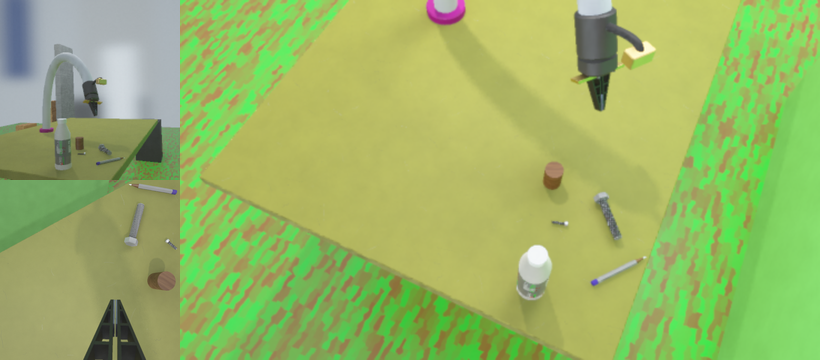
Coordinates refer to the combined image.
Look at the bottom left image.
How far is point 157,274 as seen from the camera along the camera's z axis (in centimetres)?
22.4

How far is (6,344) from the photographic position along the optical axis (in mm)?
270

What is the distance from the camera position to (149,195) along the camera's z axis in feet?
0.911

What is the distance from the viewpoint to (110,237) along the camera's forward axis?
275 mm

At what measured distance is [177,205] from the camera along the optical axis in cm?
27.2

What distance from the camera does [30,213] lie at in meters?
0.744

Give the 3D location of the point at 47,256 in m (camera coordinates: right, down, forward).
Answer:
(-0.082, -0.028, 0.279)

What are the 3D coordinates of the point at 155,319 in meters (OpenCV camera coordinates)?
(0.139, 0.106, 0.254)

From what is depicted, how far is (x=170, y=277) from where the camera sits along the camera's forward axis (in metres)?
0.213

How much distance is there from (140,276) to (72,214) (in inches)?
7.62

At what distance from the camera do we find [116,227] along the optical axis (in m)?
0.276

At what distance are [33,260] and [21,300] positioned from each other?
0.080 meters

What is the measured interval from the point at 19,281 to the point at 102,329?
0.225m

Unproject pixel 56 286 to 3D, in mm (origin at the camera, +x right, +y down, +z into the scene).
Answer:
(-64, 33, 273)

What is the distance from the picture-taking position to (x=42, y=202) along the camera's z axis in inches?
27.89
